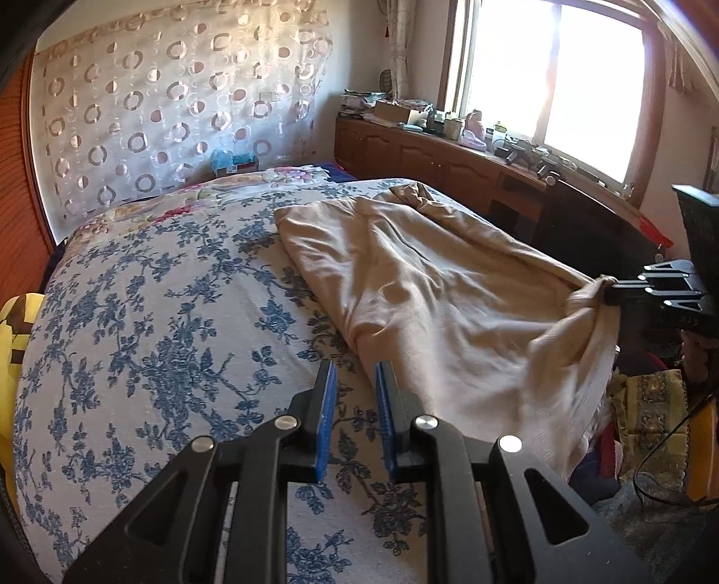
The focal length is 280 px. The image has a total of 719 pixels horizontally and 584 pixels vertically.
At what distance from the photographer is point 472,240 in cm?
28.2

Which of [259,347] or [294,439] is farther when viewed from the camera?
[259,347]

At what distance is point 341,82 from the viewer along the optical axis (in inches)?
69.49

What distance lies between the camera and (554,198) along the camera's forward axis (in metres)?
0.64

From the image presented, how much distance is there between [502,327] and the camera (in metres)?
0.21

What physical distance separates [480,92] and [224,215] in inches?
79.55

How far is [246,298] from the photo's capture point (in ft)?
0.76

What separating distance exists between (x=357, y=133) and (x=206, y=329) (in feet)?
6.91

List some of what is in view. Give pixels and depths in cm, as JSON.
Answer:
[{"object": "wooden cabinet", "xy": [450, 153], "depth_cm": 130.8}, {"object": "blue-flowered bedspread", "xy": [157, 315], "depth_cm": 20.3}, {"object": "beige garment", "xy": [427, 279], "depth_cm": 23.2}]

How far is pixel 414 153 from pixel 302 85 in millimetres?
1053

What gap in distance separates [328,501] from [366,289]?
15.8 cm

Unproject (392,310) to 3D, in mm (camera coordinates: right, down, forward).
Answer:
(25, 8, 197)

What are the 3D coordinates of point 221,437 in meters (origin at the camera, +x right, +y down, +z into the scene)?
(-0.084, 0.085, 0.140)

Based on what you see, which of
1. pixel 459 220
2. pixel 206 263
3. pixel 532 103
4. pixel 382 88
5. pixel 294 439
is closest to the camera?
pixel 294 439

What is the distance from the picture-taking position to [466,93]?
58.91 inches

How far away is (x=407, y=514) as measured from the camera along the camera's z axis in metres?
0.12

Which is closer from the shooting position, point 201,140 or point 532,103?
point 532,103

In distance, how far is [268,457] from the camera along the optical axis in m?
0.06
